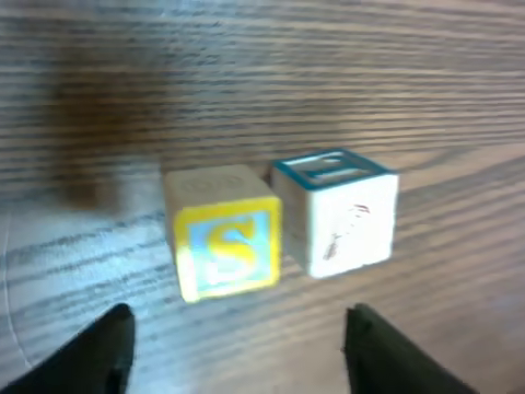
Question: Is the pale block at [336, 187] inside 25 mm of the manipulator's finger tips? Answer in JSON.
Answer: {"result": false}

